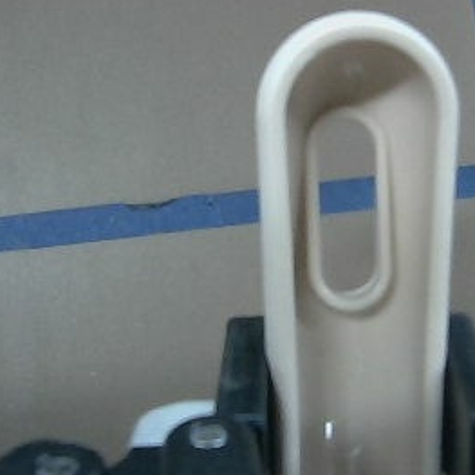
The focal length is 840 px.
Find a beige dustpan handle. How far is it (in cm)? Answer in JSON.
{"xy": [356, 358], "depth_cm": 15.6}
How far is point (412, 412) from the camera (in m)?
0.150
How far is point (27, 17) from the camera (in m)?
0.253
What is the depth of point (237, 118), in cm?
25.1
